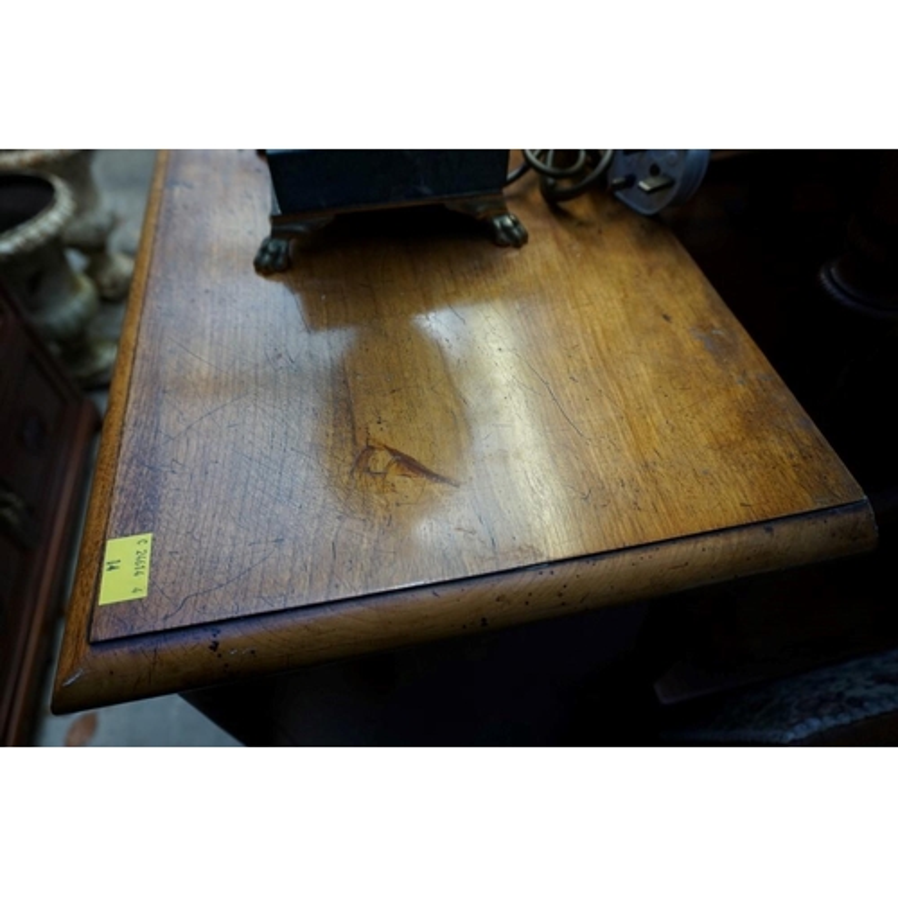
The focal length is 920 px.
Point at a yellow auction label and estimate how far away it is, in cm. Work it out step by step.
Pixel: (126, 570)
Opposite edges: (112, 604), (139, 534)
Size in the image = √((139 − 112)² + (604 − 534)²) = 75 px
Physical size ≈ 3.5 cm
Distance = focal length × physical size / size in the image = 920 × 3.5 / 75 = 42.9 cm
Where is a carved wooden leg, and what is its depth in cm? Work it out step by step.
Pixel: (494, 218)
Opposite edges: (453, 200), (527, 239)
Size in the image = √((527 − 453)² + (239 − 200)²) = 84 px
Physical size ≈ 5.4 cm
Distance = focal length × physical size / size in the image = 920 × 5.4 / 84 = 59.1 cm
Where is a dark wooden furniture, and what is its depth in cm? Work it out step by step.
Pixel: (421, 439)
Opposite edges: (97, 467), (801, 410)
Size in the image = √((801 − 97)² + (467 − 410)²) = 706 px
Physical size ≈ 37.1 cm
Distance = focal length × physical size / size in the image = 920 × 37.1 / 706 = 48.3 cm
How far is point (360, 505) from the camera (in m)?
0.46
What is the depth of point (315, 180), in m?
0.56
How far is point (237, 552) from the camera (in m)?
0.44
